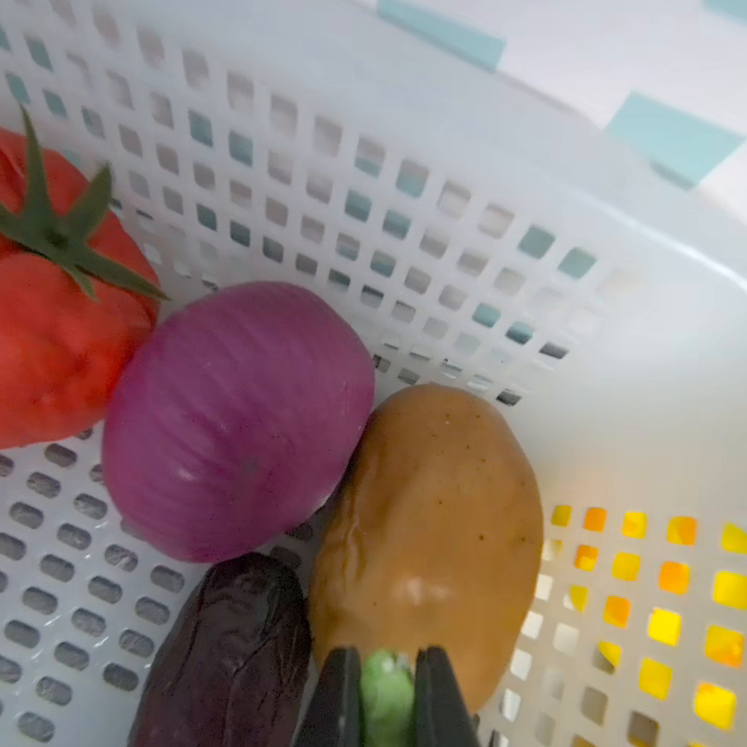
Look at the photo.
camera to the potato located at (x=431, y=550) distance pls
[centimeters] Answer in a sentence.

From the viewpoint of this photo, the potato located at (x=431, y=550) is 12.6 centimeters away.

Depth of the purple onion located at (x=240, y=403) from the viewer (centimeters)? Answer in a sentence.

The estimated depth of the purple onion located at (x=240, y=403) from the camera is 11.4 centimeters.

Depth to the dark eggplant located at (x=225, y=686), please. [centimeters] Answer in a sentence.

The depth of the dark eggplant located at (x=225, y=686) is 12.3 centimeters.

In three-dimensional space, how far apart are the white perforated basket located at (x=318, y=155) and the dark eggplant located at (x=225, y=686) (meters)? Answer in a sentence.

A string stretched from the white perforated basket located at (x=318, y=155) to the dark eggplant located at (x=225, y=686) would measure 0.120 meters.

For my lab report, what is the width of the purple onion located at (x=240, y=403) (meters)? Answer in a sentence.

To fit around the purple onion located at (x=240, y=403), the fingers should spread 0.068 meters.

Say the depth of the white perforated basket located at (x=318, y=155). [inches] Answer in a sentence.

From the lens, the white perforated basket located at (x=318, y=155) is about 4.8 inches away.

